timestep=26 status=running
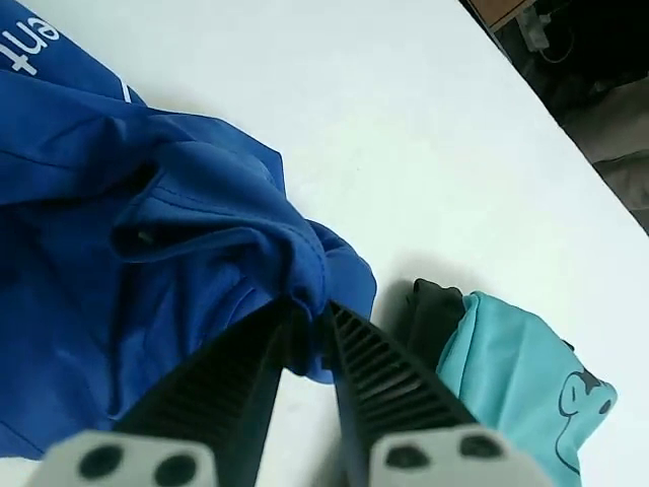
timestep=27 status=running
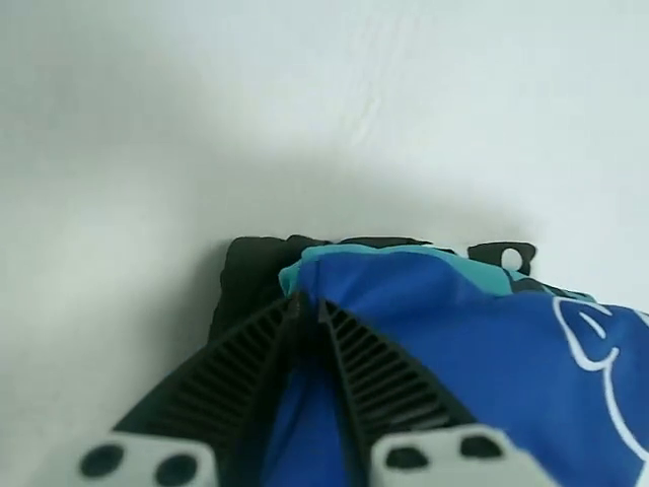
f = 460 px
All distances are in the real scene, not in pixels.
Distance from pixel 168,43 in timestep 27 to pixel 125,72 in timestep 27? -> Roughly 0.8 in.
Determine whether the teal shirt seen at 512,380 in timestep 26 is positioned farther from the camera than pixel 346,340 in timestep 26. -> yes
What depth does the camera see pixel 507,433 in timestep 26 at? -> About 9.7 in.
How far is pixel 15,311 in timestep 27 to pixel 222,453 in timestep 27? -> Just about 5.7 in.
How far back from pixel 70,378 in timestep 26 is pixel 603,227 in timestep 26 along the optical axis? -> 9.1 in.
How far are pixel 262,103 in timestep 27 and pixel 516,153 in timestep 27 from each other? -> Best guess: 4.9 in.
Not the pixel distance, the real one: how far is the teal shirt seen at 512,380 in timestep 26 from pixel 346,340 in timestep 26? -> That's roughly 6.8 in.
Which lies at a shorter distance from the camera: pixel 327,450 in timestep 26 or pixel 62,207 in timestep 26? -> Pixel 62,207 in timestep 26 is nearer the lens.
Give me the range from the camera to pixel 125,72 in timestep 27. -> Around 7.1 in.
